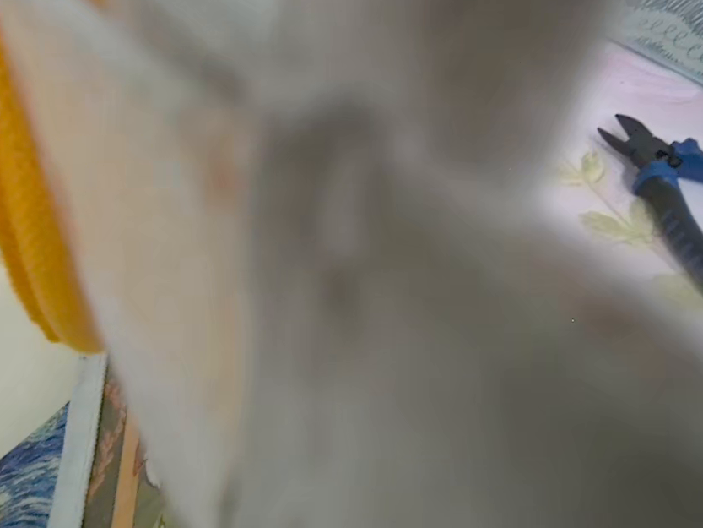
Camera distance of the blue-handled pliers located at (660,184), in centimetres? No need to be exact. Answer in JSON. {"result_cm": 39}
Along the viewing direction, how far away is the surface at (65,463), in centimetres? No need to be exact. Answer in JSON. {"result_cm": 25}
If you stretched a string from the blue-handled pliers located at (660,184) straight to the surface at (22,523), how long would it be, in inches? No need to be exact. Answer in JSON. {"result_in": 15}
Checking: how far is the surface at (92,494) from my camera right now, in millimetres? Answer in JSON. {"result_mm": 245}
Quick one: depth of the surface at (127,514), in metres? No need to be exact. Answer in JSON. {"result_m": 0.24}
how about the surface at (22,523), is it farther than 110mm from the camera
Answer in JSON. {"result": true}
